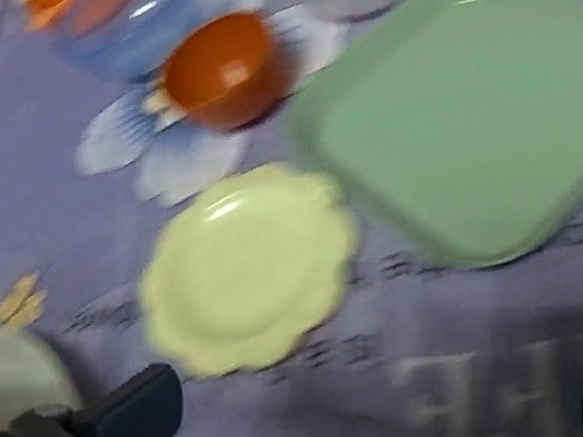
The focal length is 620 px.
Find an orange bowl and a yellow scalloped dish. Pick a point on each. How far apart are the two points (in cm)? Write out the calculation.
Orange bowl: pixel (251, 81), depth ≈ 28.1 cm
Yellow scalloped dish: pixel (246, 270), depth ≈ 25.6 cm
Difference in the image plane ≈ 8.6 cm
Depth difference = 28.1 - 25.6 = 2.5 cm
Straight-line distance = √(difference in the image plane² + depth difference²) = √(8.6² + 2.5²) = 9.0 cm
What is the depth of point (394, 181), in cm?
26.2
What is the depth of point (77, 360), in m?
0.26
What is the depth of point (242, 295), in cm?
25.0
